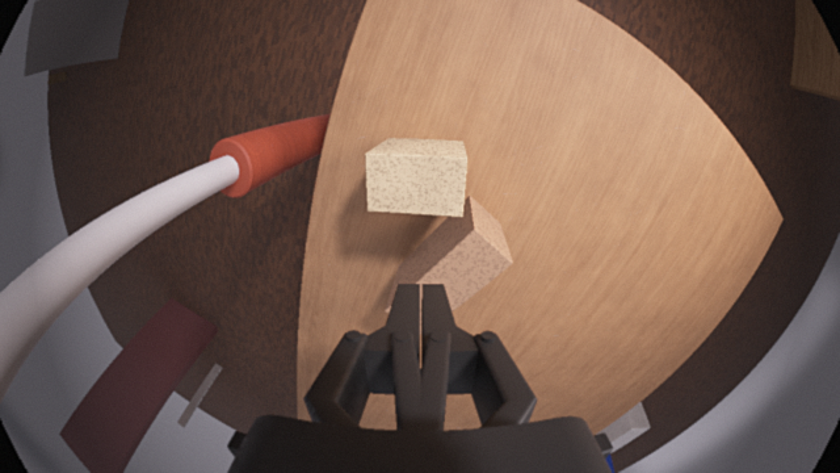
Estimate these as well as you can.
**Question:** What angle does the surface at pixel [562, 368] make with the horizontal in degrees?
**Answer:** 0

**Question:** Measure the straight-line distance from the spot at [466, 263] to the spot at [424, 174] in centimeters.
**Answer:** 9.7

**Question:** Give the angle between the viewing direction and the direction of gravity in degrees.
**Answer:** 28

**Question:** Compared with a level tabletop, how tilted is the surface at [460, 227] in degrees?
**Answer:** 90

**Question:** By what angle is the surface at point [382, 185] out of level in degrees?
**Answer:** 0

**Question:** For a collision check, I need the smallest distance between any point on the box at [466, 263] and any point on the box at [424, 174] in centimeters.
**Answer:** 1.7

